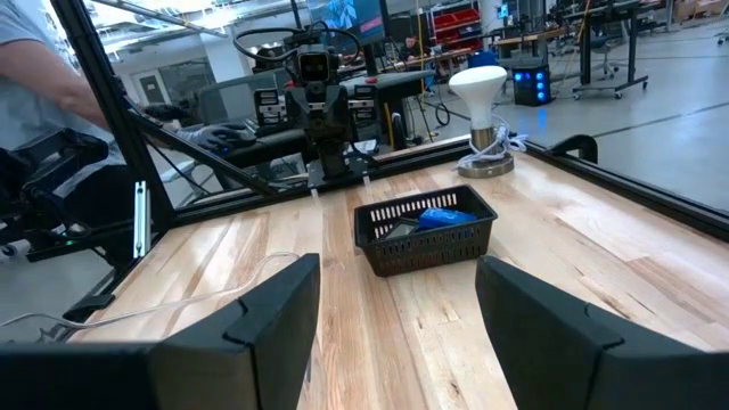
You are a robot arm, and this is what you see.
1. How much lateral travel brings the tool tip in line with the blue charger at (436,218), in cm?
right 7.4 cm
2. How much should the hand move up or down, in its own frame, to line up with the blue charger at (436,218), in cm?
down 11.1 cm
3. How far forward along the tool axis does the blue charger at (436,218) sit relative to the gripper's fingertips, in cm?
31.1 cm
